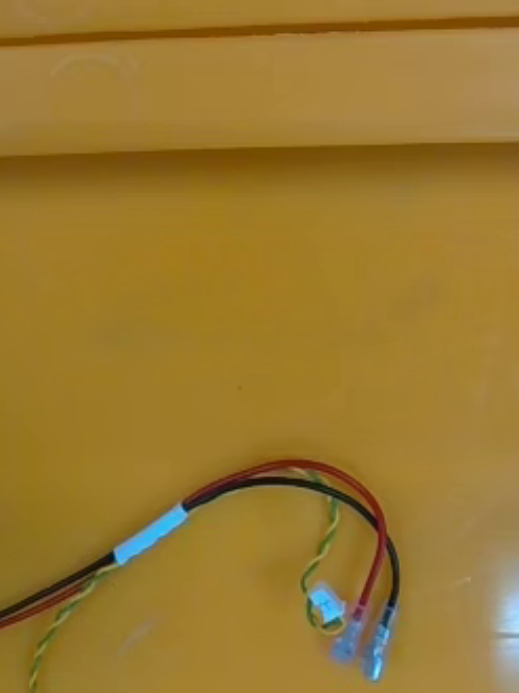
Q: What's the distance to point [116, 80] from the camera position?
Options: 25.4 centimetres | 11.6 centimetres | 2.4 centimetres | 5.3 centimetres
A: 11.6 centimetres
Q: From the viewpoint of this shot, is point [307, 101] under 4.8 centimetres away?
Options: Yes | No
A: No
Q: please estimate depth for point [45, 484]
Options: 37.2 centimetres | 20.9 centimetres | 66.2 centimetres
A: 20.9 centimetres
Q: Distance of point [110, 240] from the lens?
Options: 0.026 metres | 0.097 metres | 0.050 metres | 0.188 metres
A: 0.188 metres
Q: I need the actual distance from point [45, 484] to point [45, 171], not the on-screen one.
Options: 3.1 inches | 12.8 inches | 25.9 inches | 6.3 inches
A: 3.1 inches
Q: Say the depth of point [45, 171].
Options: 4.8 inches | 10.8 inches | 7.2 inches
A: 7.2 inches
